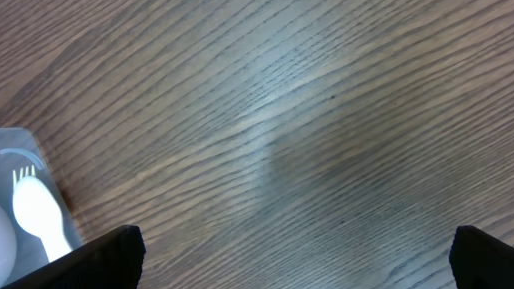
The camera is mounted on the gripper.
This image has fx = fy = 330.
Input: Is the container at (5, 148) beyond where the jaws end up after a 200 millimeters advance along their pointing direction?
Output: no
Input: Give me the side offset to the container at (5, 148), measured from the fingertips. Reply in plain English.
Output: Best guess: 241 millimeters to the left.
